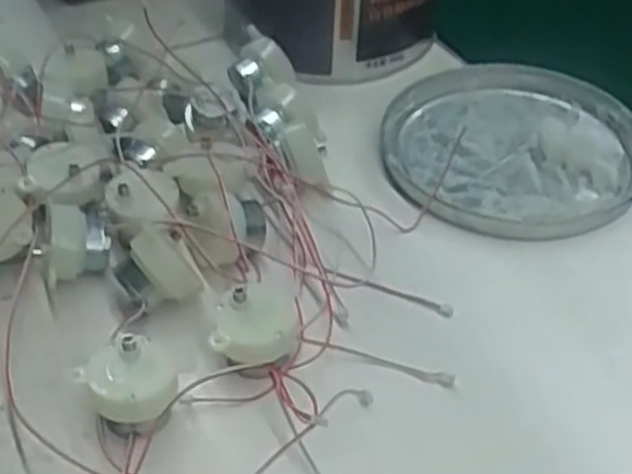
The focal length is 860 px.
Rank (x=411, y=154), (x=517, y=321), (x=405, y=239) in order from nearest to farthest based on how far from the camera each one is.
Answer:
(x=517, y=321), (x=405, y=239), (x=411, y=154)

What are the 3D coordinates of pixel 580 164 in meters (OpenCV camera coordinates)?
(0.130, -0.036, 0.429)

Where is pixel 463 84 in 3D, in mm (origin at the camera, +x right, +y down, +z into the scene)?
(82, -85, 484)

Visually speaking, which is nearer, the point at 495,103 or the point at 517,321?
the point at 517,321

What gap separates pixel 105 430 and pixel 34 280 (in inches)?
3.61

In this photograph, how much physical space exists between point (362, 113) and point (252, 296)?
17.5 cm

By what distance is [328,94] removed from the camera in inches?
18.82

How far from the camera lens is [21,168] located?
36.2 centimetres

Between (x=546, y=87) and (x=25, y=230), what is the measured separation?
0.29 metres

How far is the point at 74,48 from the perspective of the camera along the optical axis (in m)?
0.46

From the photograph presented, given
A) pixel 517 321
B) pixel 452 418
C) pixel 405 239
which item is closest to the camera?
pixel 452 418

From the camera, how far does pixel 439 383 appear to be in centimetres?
33.2

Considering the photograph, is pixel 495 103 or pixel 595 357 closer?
pixel 595 357

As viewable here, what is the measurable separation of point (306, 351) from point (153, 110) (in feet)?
0.50

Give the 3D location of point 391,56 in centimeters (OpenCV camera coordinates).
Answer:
(4.3, -10.3, 49.2)

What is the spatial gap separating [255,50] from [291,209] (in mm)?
121

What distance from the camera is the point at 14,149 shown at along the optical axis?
1.259 ft

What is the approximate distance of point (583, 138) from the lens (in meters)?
0.42

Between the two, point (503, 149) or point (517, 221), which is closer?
point (517, 221)

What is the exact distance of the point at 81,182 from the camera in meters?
0.37

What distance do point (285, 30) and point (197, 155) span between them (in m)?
0.13

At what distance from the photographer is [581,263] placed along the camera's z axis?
37.7 centimetres

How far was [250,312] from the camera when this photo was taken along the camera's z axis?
320mm
